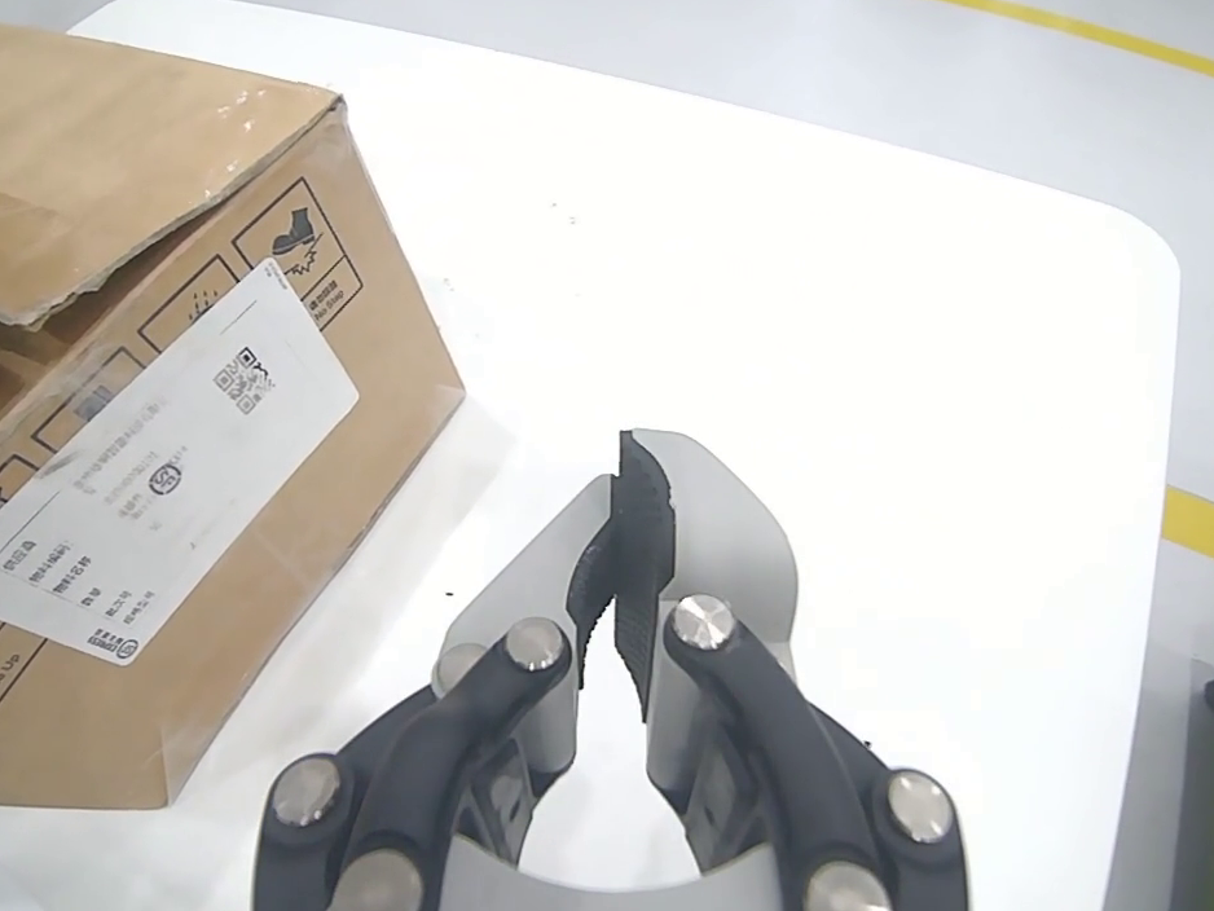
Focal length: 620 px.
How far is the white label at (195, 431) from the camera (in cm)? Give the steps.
Actual size ≈ 12.9 cm
Endpoints: (23, 629), (305, 306)
Size in the image = √((305 − 23)² + (629 − 306)²) = 429 px
Distance from the camera = focal length × actual size / size in the image = 620 × 12.9 / 429 = 18.6 cm
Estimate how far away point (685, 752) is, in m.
0.089
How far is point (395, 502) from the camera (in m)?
0.313
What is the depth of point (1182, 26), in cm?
156.8
